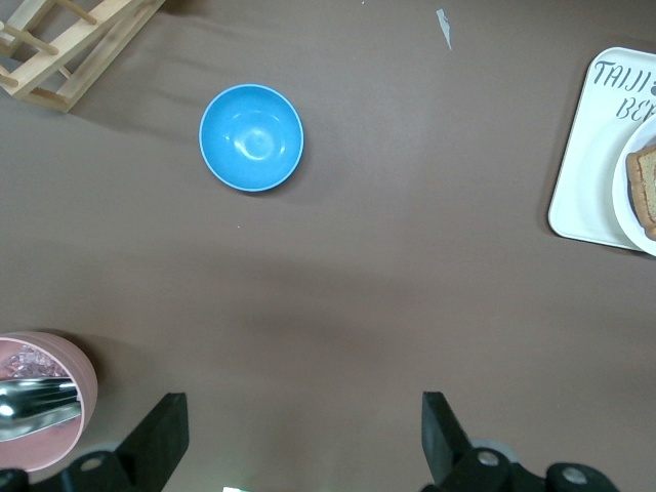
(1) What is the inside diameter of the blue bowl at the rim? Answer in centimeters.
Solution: 12.3
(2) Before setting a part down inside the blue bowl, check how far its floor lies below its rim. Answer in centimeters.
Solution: 3.4
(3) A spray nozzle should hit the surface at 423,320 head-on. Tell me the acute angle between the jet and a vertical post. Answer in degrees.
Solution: 0
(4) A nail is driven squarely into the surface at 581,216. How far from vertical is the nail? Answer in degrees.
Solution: 1
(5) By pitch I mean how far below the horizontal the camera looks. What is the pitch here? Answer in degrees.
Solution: 81
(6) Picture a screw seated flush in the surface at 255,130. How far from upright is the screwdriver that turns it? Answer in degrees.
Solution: 11
